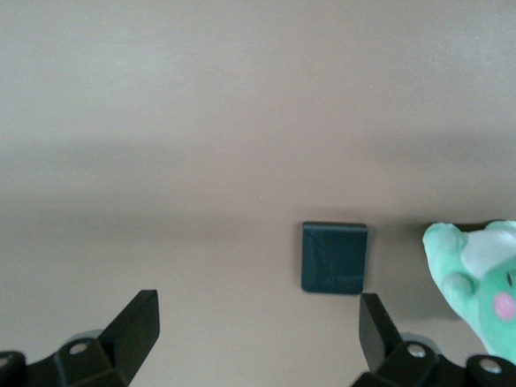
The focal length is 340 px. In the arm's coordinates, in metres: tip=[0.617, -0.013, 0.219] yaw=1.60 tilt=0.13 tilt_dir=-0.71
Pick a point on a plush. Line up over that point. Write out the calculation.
Plush: at (499, 274)
Where the gripper would land: (291, 187)
Error right in the image ≈ 0.162 m
Error up in the image ≈ -0.034 m
Image right, in the arm's axes = (cos(yaw), sin(yaw)) = (cos(1.60), sin(1.60)) = (-0.029, 1.000)
Image up, in the arm's axes = (-sin(yaw), cos(yaw)) = (-1.000, -0.029)
Move = error right · image right + error up · image up = 0.162 · (-0.029, 1.000) + (-0.034) · (-1.000, -0.029) = (0.029, 0.163) m
Target = tip + move = (0.617, -0.013) + (0.029, 0.163) = (0.646, 0.150) m
Length of the move = √(0.029² + 0.163²) = 0.166 m
Already lined up (within 0.02 m)? 0.166 ≥ 0.02, so no
